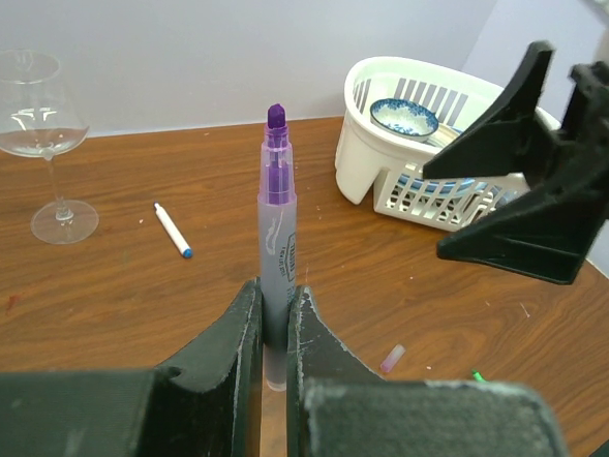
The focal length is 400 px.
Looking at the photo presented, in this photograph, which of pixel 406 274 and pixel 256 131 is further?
pixel 256 131

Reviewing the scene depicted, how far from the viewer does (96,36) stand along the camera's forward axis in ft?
1.851

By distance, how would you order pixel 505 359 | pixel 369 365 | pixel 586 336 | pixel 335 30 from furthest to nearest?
1. pixel 335 30
2. pixel 586 336
3. pixel 505 359
4. pixel 369 365

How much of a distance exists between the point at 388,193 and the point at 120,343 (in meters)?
0.426

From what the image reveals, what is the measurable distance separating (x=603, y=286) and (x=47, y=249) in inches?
33.69

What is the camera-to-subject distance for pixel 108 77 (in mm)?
611

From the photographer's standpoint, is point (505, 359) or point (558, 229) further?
point (505, 359)

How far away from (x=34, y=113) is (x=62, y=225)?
177 millimetres

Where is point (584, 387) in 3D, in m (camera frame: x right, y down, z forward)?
(0.373, 0.211, 0.533)

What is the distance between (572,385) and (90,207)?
0.693m

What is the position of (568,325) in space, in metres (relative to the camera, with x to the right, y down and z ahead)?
(0.398, 0.146, 0.605)

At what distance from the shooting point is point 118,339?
43.6cm

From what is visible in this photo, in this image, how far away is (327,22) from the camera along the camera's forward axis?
71.3 centimetres

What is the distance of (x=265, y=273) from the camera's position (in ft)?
0.397

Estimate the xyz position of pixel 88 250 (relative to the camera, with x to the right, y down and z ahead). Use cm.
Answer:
(-27.3, 2.8, 50.4)

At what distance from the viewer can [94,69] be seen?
1.946ft

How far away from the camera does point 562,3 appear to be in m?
0.739

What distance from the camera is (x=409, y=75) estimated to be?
2.565 ft

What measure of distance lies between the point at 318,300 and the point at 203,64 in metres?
0.434

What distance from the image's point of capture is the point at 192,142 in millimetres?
702

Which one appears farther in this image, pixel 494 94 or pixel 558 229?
pixel 494 94

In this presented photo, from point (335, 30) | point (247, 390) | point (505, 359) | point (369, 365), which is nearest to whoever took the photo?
point (247, 390)

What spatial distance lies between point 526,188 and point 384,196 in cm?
20.1
